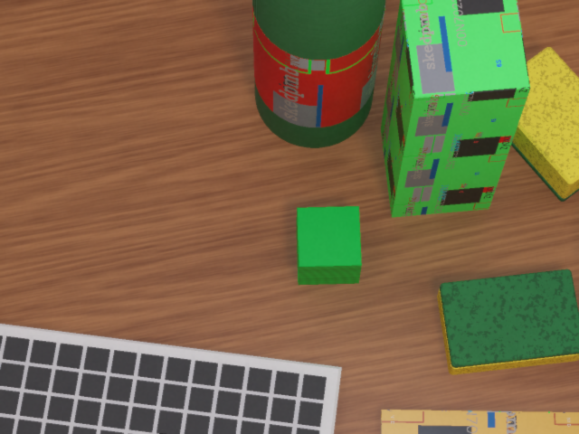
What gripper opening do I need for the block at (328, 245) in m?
0.04 metres.
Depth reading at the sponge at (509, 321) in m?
1.21 metres.
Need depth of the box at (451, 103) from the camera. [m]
1.07 metres.
